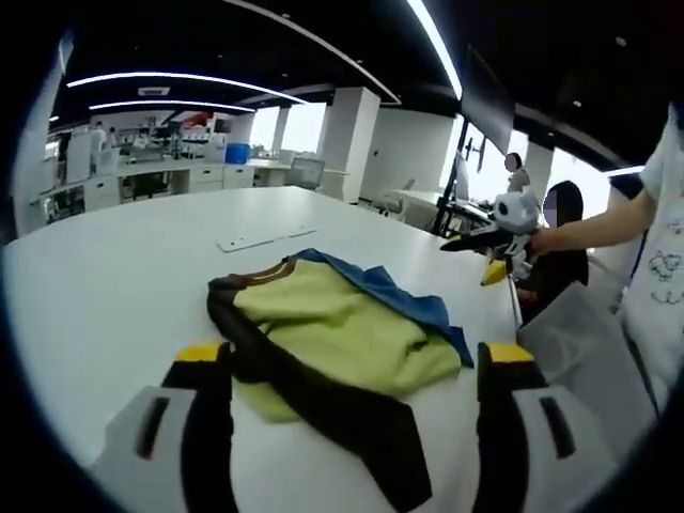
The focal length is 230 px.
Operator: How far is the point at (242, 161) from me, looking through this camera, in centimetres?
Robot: 233.0 centimetres.
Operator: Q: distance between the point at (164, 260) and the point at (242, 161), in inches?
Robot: 97.4 inches.
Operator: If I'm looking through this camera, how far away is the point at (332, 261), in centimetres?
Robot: 43.4 centimetres.
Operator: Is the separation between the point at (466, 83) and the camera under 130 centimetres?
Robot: Yes.
